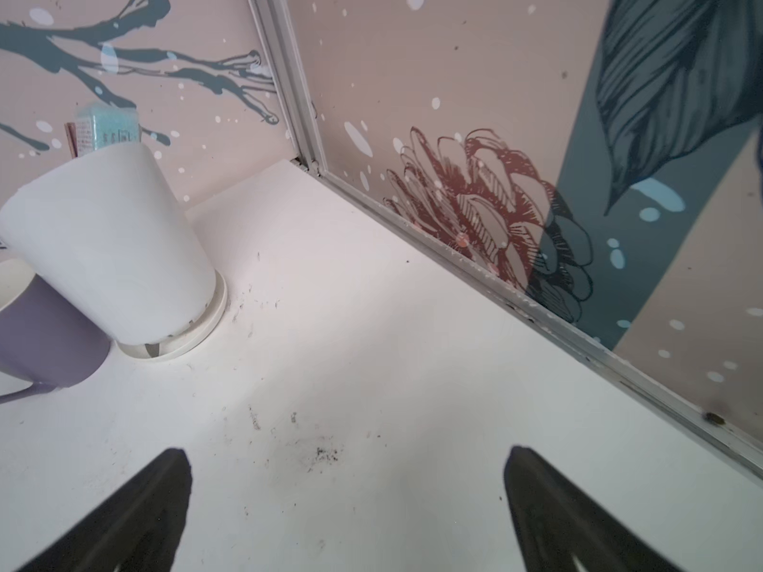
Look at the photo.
How far should the end effector advance along its axis to be level with the purple mug? Answer: 14.9 cm
quick check: the purple mug left or right of the tool tip Answer: left
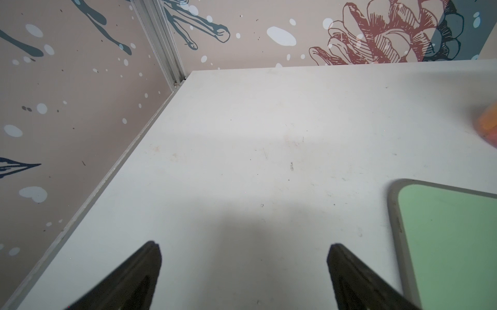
How far should the end effector advance along its axis to be level with the pale green rectangular cutting board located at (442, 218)? Answer: 5.2 cm
quick check: the pale green rectangular cutting board left or right of the tool tip Answer: right
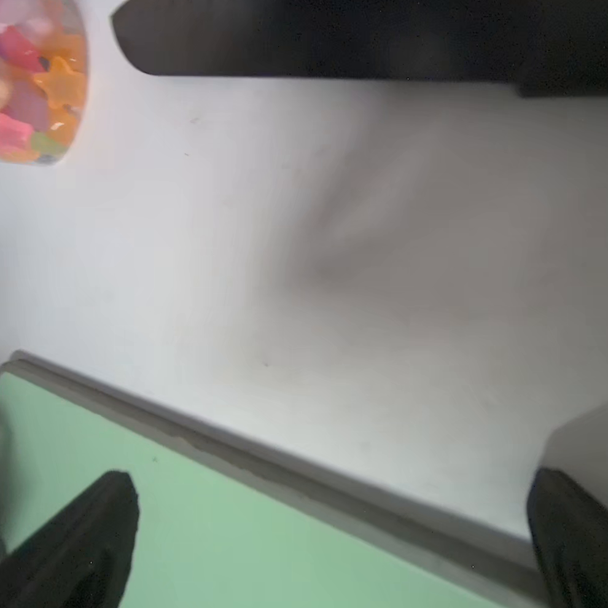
How far should the end effector advance along its axis to be level with the pale green rectangular cutting board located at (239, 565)? Answer: 2.6 cm
quick check: the pale green rectangular cutting board left or right of the tool tip Answer: left
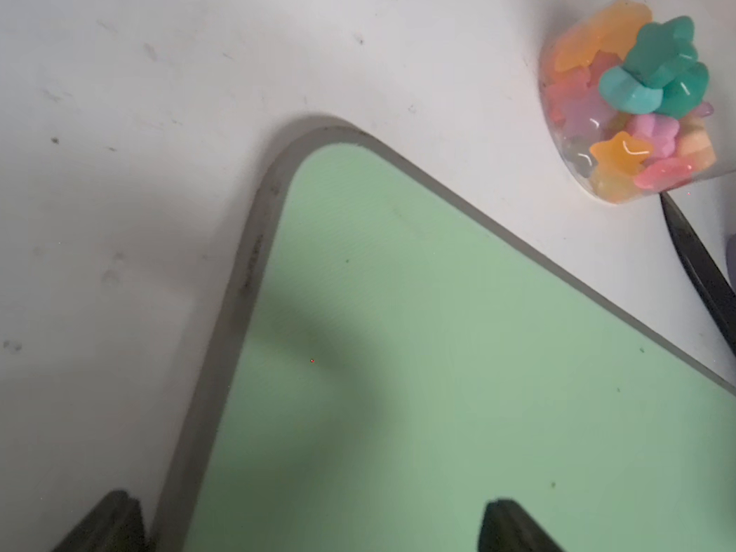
How far should the end effector advance along its axis to be level with the pale green rectangular cutting board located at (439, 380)? Answer: 3.8 cm
quick check: the pale green rectangular cutting board left or right of the tool tip Answer: right
